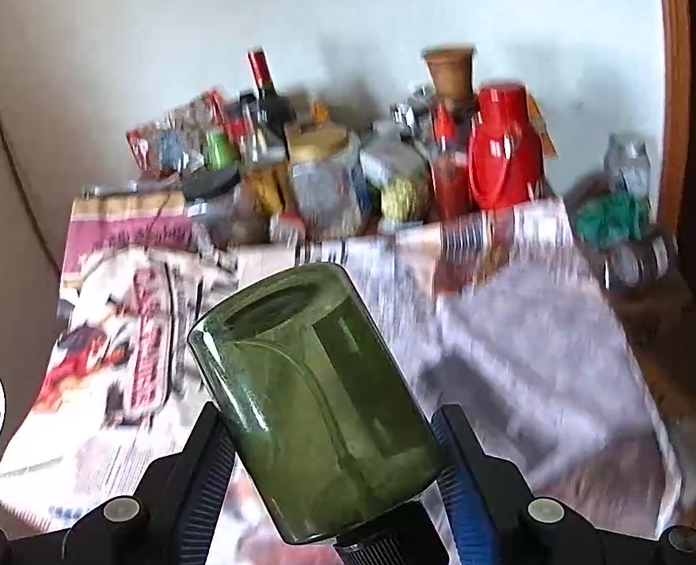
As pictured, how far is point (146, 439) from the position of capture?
1.618 feet

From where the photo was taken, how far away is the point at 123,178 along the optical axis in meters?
1.040

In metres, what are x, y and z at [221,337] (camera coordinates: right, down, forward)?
(-0.027, 0.012, 0.100)

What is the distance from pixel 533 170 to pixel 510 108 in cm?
8.8

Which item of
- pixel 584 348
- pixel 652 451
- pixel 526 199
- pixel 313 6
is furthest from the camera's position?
pixel 313 6

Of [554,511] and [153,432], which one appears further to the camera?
[153,432]

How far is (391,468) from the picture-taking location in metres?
0.091

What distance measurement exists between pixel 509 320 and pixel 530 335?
0.109ft

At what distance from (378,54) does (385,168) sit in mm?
264

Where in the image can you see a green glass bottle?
(318, 398)

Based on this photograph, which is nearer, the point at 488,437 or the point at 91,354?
the point at 488,437

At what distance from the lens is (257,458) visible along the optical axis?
0.096 m

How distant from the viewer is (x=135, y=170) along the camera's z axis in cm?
102.7

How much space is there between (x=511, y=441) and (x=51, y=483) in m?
0.509

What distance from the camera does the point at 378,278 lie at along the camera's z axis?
2.079 feet

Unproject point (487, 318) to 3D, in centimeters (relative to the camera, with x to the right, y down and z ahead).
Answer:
(15.6, 4.0, 52.9)

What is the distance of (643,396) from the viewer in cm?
39.1

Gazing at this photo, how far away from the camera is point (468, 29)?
2.644ft
